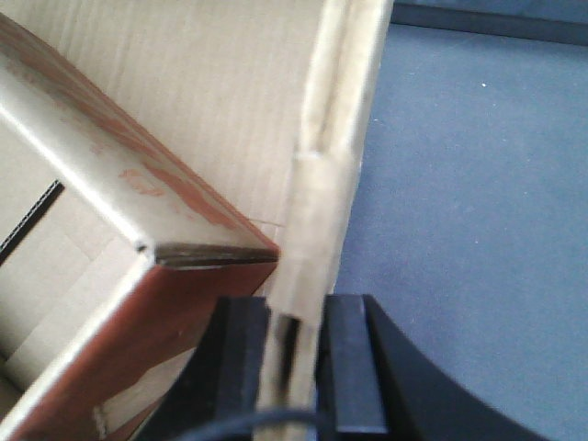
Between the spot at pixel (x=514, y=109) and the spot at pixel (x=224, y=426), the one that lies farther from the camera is the spot at pixel (x=514, y=109).
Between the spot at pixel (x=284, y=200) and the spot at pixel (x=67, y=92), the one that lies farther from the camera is the spot at pixel (x=284, y=200).
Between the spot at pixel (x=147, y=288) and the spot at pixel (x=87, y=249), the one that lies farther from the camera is the spot at pixel (x=87, y=249).
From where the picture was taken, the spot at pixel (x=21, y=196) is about 289 mm away.
